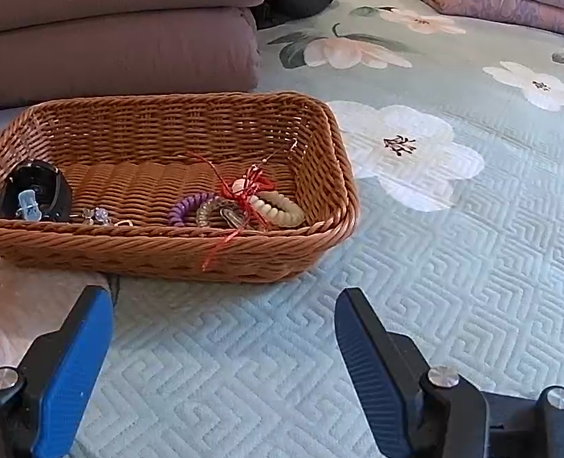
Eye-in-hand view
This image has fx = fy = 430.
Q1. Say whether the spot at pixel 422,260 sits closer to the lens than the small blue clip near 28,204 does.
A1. no

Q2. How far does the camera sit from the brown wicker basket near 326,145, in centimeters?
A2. Estimated at 30 cm.

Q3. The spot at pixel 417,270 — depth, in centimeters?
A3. It's about 30 cm away.

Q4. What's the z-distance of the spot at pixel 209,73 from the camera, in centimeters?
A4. Around 48 cm.

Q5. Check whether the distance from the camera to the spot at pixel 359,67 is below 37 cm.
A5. no

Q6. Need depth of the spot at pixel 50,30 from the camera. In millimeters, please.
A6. I'd estimate 427 mm.

